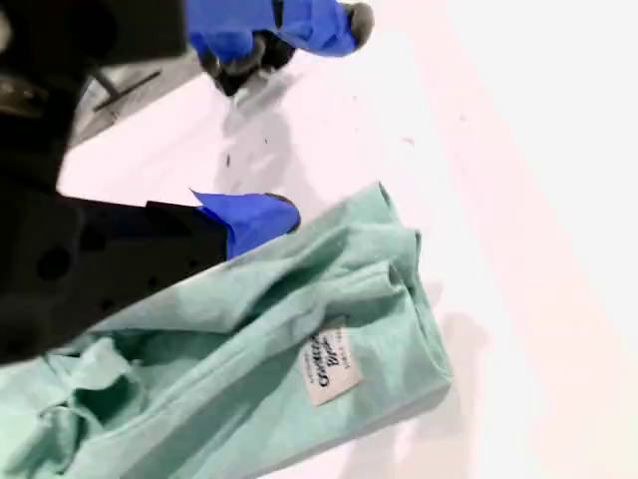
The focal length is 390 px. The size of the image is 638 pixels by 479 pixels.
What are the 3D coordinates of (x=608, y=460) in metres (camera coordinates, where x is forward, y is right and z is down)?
(0.079, 0.058, 0.044)

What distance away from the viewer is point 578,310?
0.305 ft

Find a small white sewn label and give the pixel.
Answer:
(333, 364)

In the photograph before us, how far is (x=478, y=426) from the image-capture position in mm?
94

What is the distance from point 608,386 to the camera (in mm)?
84

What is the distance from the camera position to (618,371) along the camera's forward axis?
3.31 inches

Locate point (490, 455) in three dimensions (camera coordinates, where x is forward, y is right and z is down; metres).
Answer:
(0.090, 0.039, 0.049)

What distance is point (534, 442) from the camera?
87mm

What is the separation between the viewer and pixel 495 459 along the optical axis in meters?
0.089

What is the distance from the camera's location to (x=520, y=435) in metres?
0.089

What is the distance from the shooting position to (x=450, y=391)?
10.1 cm

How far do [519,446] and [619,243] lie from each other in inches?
2.11
